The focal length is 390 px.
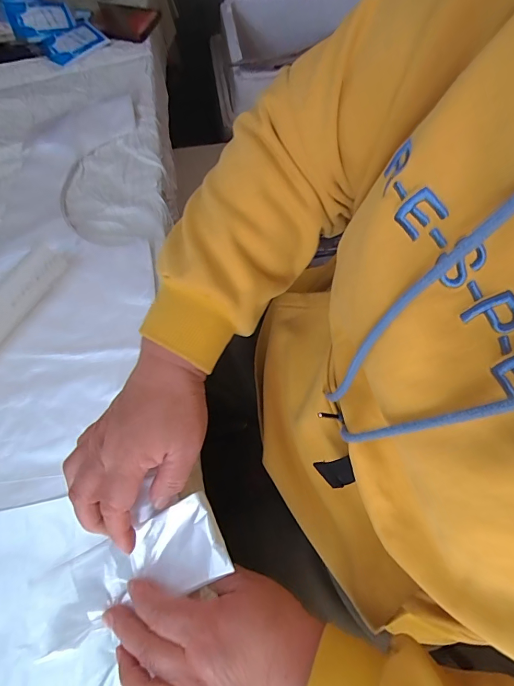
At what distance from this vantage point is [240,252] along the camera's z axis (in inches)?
11.65

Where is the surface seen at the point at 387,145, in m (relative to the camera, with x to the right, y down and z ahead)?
(0.081, -0.122, 0.239)

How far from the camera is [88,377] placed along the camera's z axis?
38.7 cm

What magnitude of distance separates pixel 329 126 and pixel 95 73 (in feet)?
1.616

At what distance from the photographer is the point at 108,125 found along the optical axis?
513 millimetres

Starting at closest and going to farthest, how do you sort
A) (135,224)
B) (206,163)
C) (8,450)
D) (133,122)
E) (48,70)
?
(8,450), (135,224), (133,122), (48,70), (206,163)

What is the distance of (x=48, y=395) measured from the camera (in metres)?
0.381

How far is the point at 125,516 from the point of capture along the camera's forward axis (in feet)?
0.937

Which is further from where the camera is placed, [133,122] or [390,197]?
[133,122]

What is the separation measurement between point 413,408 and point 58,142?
21.34 inches

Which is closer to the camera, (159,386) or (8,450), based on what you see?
(159,386)

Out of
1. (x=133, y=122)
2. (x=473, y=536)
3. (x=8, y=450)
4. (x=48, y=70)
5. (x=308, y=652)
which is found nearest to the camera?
(x=473, y=536)

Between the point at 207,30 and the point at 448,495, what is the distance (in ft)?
3.802

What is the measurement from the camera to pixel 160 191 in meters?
0.481

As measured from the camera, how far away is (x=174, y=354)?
11.66 inches

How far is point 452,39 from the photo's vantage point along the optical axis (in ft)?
0.607

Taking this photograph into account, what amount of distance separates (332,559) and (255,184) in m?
0.313

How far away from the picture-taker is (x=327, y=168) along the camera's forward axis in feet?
0.902

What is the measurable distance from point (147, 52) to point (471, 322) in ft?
2.108

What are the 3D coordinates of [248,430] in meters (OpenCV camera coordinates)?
(-0.018, 0.186, 0.819)

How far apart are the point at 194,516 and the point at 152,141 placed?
465 mm

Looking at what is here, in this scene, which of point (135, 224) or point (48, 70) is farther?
point (48, 70)

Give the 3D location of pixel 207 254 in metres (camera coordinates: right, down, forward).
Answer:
(-0.037, -0.066, 0.290)
